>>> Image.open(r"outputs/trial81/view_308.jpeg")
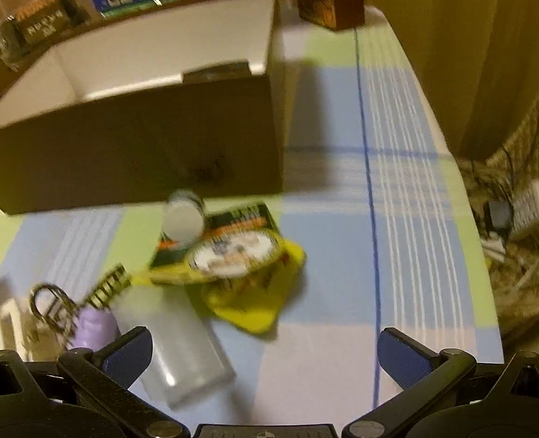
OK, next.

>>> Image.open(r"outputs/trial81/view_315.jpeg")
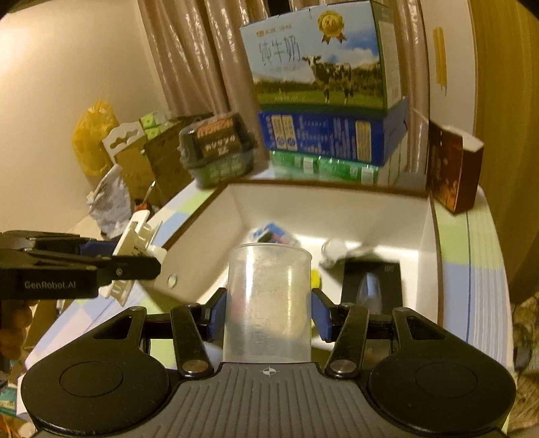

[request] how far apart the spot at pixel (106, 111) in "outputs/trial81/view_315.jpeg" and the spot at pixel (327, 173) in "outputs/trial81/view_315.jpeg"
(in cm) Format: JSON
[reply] {"estimate_cm": 139.1}
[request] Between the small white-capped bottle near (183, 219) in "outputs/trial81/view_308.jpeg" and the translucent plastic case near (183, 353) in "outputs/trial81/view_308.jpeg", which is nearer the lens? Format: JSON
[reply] {"estimate": "translucent plastic case"}
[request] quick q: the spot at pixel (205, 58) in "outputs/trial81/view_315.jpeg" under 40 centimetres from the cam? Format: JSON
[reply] {"estimate": false}
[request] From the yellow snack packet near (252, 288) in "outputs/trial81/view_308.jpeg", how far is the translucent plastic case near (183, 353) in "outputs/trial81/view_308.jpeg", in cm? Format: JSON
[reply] {"estimate_cm": 6.5}
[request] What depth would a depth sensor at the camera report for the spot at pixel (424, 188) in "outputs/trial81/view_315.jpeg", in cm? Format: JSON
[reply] {"estimate_cm": 44.8}
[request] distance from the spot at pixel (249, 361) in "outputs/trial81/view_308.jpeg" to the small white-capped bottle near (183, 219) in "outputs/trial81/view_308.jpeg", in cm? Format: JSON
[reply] {"estimate_cm": 10.7}
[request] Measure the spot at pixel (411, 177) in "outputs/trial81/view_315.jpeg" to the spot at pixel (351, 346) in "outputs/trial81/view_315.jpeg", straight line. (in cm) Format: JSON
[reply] {"estimate_cm": 53.5}
